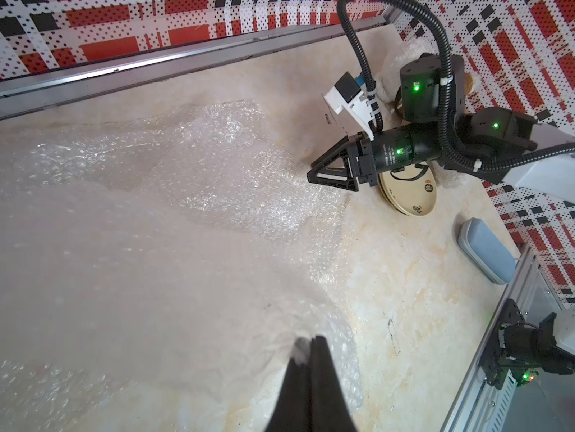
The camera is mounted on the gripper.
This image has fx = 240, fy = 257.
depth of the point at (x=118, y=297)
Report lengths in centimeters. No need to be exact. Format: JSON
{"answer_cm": 29}
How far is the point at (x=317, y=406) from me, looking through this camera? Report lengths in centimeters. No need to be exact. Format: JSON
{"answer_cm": 6}
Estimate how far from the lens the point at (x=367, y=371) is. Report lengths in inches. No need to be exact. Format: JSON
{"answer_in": 15}
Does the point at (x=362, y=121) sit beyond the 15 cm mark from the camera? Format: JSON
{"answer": true}
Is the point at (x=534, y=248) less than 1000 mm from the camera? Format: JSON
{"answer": true}
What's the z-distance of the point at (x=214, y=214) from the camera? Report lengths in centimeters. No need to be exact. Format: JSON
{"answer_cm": 35}
